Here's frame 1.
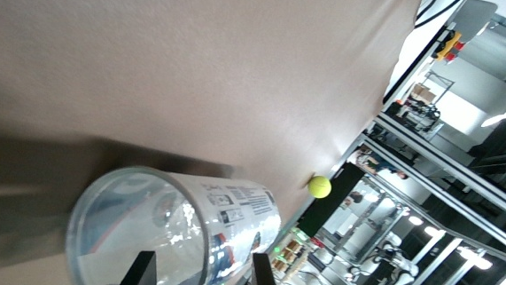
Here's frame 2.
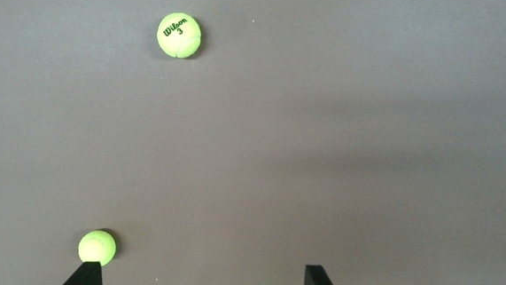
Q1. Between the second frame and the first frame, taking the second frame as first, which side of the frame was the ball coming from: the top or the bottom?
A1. the top

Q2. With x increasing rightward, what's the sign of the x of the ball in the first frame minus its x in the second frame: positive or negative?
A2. positive

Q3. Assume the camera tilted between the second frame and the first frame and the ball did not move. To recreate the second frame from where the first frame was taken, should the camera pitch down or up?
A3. down

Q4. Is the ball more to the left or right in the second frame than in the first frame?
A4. left

